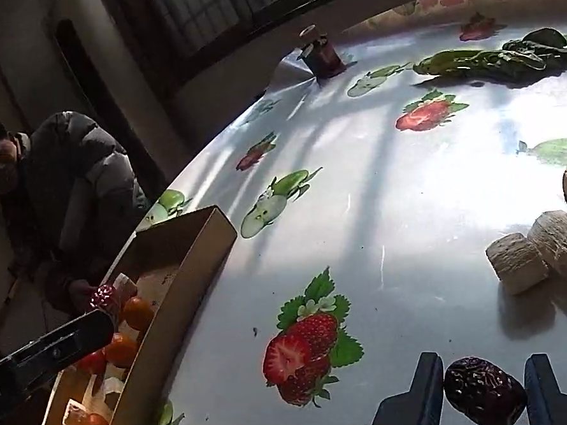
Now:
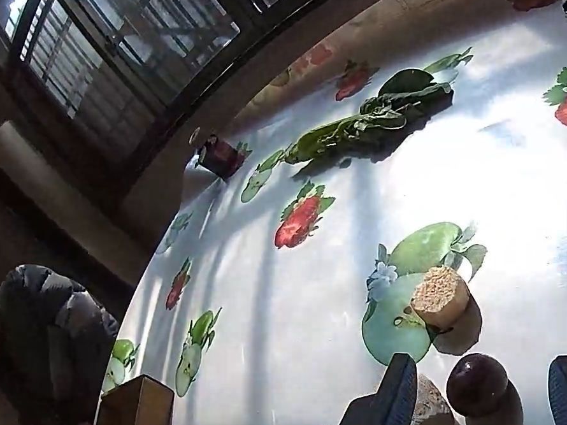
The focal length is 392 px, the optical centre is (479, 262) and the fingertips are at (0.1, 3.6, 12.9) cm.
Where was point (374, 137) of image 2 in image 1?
[514, 70]
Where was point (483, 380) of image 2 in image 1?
out of view
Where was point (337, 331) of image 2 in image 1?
[469, 194]
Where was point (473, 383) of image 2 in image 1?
out of view
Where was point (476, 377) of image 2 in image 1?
out of view
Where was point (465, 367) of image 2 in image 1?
out of view
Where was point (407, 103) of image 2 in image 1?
[548, 53]
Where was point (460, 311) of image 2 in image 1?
out of view
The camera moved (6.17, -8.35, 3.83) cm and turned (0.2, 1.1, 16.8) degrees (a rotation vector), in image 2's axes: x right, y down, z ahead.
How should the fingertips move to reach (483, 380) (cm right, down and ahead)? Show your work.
In image 1: out of view, so can't triangulate
Depth ≈ 14.6 cm
Right of the camera = (x - centre x) * depth / focal length = (483 - 479) * 14.6 / 392 = 0.1 cm
Down from the camera = (y - centre y) * depth / focal length = (380 - 262) * 14.6 / 392 = 4.4 cm
Offset = (right, down, depth) - fingertips = (0.1, 4.4, 14.6) - (0.1, 3.6, 12.9) = (0.0, 0.8, 1.7) cm
Is that point where the fingertips would close? maybe
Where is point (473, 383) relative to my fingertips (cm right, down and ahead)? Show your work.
In image 1: out of view, so can't triangulate
Depth ≈ 14.7 cm
Right of the camera ≈ -0.2 cm
Down from the camera ≈ 4.7 cm
Offset = (right, down, depth) - fingertips = (-0.2, 4.7, 14.7) - (0.1, 3.6, 12.9) = (-0.3, 1.1, 1.8) cm
Is that point where the fingertips would close? maybe
